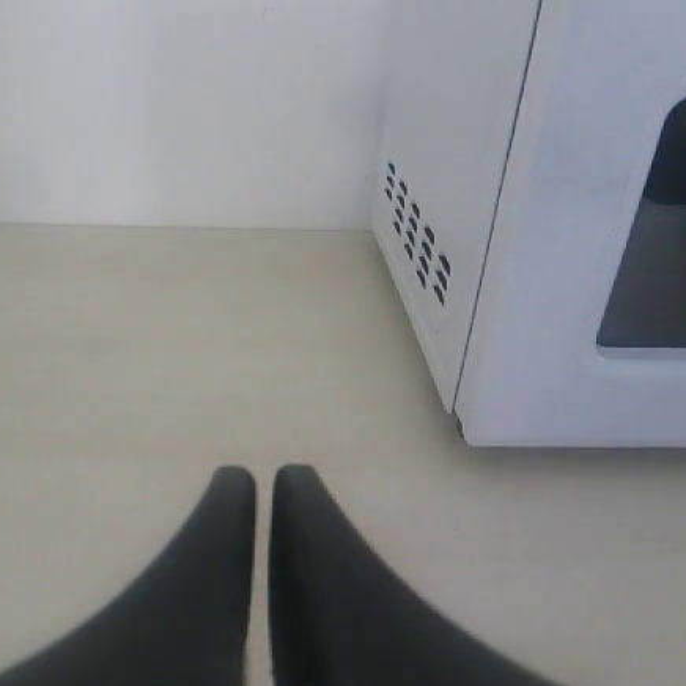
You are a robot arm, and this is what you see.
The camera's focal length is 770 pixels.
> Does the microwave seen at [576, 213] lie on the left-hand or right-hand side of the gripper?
Right
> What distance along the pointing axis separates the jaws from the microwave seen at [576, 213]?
23.1cm
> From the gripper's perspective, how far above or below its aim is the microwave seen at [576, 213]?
Up by 0.7cm
